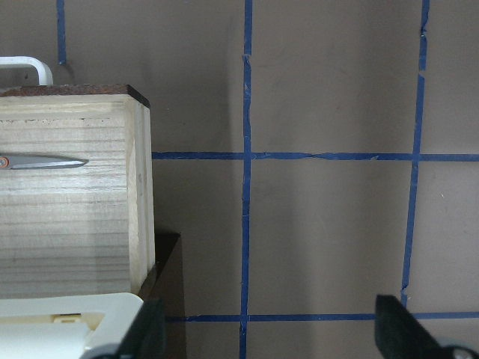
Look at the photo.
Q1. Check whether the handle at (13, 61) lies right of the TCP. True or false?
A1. False.

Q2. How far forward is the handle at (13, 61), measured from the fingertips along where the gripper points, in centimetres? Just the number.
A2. 17.9

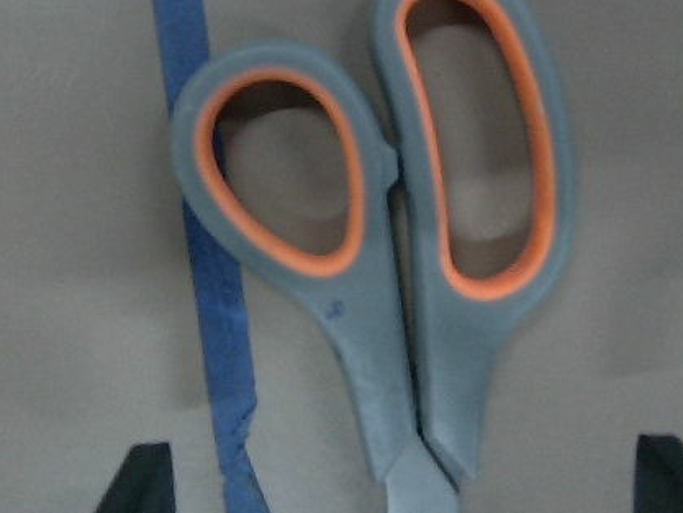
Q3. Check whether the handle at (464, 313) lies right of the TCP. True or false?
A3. True.

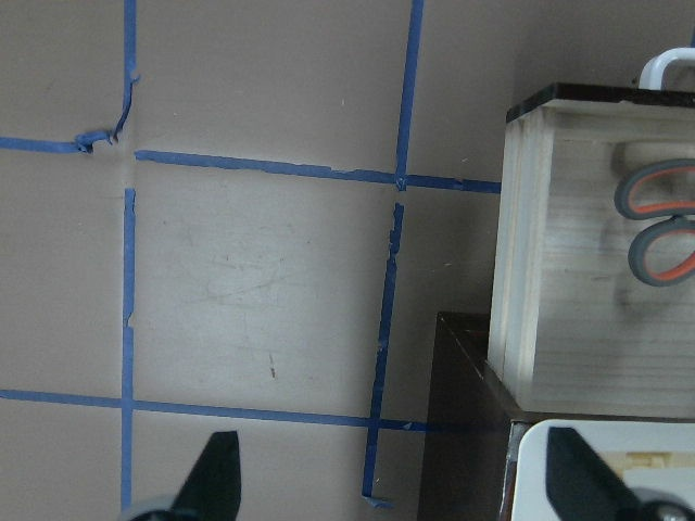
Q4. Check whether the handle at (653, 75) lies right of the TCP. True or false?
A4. True.

